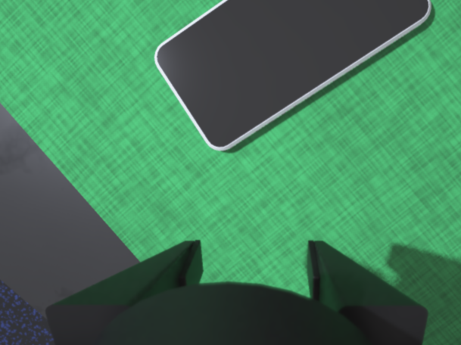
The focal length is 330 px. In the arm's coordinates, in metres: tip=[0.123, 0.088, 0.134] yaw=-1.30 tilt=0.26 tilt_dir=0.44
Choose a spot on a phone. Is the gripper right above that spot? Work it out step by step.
Phone: pixel (278, 51)
Spot straight below the gripper: (268, 214)
Gap right in the picture ≈ 0.007 m
Gap up in the picture ≈ 0.095 m
Picture right, in the arm's axes = (cos(yaw), sin(yaw)) = (cos(-1.30), sin(-1.30)) = (0.267, -0.964)
Picture up, in the arm's axes = (-sin(yaw), cos(yaw)) = (0.964, 0.267)
Move = gap right × picture right + gap up × picture up = 0.007 × (0.267, -0.964) + 0.095 × (0.964, 0.267) = (0.093, 0.019) m
Goal = tip + move = (0.123, 0.088) + (0.093, 0.019) = (0.216, 0.107) m
Length of the move = √(0.093² + 0.019²) = 0.095 m
Lined up (within 0.02 m)? 0.095 ≥ 0.02, so no
